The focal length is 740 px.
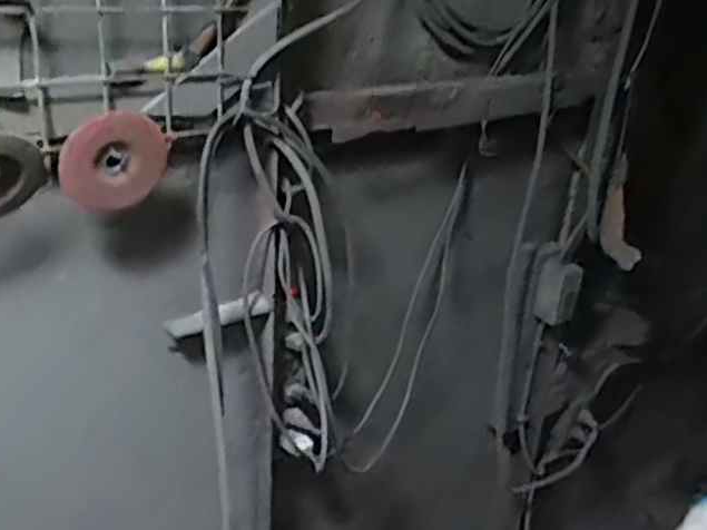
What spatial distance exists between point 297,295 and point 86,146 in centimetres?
30.3

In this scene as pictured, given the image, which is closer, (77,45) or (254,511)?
(77,45)

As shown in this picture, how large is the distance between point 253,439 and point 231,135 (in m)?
0.37

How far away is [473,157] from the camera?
987mm

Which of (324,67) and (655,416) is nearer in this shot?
(324,67)

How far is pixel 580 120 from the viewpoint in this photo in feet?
3.54

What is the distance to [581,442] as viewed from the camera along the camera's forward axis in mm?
1369

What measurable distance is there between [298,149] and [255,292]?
169 millimetres

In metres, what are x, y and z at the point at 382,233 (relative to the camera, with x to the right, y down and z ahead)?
(0.039, -0.042, 0.994)

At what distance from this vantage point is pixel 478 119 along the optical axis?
3.113 ft

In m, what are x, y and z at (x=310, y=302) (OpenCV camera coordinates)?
(-0.049, 0.042, 0.834)

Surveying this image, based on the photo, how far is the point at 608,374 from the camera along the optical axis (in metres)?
1.38

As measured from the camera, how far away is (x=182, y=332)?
76.9 centimetres

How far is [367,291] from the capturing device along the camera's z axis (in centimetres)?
102.3

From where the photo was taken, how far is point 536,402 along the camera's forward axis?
55.38 inches

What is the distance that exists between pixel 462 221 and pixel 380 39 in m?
0.32

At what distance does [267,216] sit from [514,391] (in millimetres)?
652

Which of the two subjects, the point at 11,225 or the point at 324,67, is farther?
the point at 324,67

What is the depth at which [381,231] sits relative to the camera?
99.2cm

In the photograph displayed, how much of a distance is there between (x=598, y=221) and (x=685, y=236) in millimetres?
337

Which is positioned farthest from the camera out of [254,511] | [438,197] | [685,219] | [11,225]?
[685,219]

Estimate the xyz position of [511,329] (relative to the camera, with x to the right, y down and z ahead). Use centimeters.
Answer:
(25.2, 10.2, 118.6)

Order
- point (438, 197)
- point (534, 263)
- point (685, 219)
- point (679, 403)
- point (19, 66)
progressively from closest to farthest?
point (19, 66) < point (438, 197) < point (534, 263) < point (685, 219) < point (679, 403)
